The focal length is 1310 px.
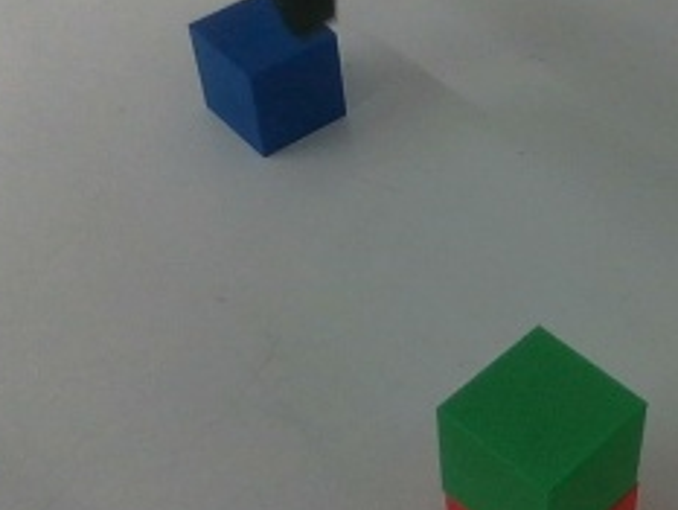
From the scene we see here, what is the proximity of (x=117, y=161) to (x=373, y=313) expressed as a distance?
0.520ft

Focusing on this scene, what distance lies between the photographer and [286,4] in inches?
22.77

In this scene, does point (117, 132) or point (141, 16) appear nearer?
point (117, 132)

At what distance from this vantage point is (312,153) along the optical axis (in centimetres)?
66.0

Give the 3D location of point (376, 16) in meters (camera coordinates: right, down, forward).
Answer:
(0.021, -0.128, 0.725)

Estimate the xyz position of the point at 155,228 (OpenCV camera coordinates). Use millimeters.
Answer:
(-83, -11, 636)

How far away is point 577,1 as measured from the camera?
72.1cm

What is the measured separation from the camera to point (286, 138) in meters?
0.66

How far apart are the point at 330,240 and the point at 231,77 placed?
0.303 ft

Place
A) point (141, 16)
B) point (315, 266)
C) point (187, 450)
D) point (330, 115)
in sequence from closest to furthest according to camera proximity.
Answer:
1. point (187, 450)
2. point (315, 266)
3. point (330, 115)
4. point (141, 16)

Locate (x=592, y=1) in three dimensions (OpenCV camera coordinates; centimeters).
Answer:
(13.8, -13.9, 72.0)

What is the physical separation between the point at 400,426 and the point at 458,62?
228 millimetres

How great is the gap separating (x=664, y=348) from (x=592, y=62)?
188 mm

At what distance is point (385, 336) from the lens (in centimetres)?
58.1

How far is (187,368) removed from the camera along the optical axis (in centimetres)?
58.1

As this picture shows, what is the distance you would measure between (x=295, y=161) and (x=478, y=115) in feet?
0.31

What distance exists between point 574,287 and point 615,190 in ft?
0.21

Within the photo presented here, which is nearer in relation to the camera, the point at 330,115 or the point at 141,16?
the point at 330,115

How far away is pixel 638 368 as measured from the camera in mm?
556

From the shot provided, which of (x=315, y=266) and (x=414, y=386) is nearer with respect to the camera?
(x=414, y=386)

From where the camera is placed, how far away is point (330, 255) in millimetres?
614

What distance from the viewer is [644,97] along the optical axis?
0.67m

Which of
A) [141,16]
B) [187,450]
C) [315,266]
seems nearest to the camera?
[187,450]
